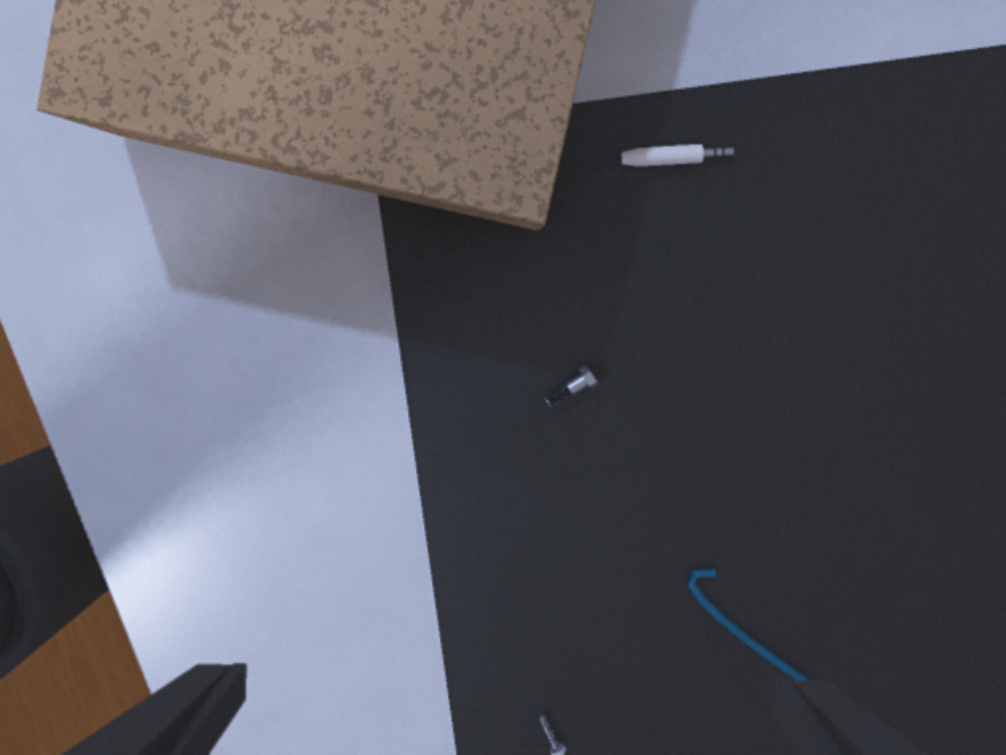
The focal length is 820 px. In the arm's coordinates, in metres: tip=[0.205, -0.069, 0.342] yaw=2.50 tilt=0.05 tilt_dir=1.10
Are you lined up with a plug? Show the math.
Plug: at (671, 154)
Where the gripper would land: (508, 376)
Gap right in the picture ≈ 0.069 m
Gap up in the picture ≈ 0.099 m
Picture right, in the arm's axes = (cos(yaw), sin(yaw)) = (cos(2.50), sin(2.50)) = (-0.801, 0.598)
Picture up, in the arm's axes = (-sin(yaw), cos(yaw)) = (-0.598, -0.801)
Move = gap right × picture right + gap up × picture up = 0.069 × (-0.801, 0.598) + 0.099 × (-0.598, -0.801) = (-0.114, -0.038) m
Goal = tip + move = (0.205, -0.069) + (-0.114, -0.038) = (0.091, -0.107) m
Length of the move = √((-0.114)² + (-0.038)²) = 0.120 m
Lined up (within 0.02 m)? 0.120 ≥ 0.02, so no
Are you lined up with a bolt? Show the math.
Bolt: at (574, 387)
Where the gripper would land: (508, 376)
Gap right in the picture ≈ 0.030 m
Gap up in the picture ≈ -0.003 m
Picture right, in the arm's axes = (cos(yaw), sin(yaw)) = (cos(2.50), sin(2.50)) = (-0.801, 0.598)
Picture up, in the arm's axes = (-sin(yaw), cos(yaw)) = (-0.598, -0.801)
Move = gap right × picture right + gap up × picture up = 0.030 × (-0.801, 0.598) + (-0.003) × (-0.598, -0.801) = (-0.022, 0.020) m
Goal = tip + move = (0.205, -0.069) + (-0.022, 0.020) = (0.183, -0.049) m
Length of the move = √((-0.022)² + 0.020²) = 0.030 m
Lined up (within 0.02 m)? 0.030 ≥ 0.02, so no
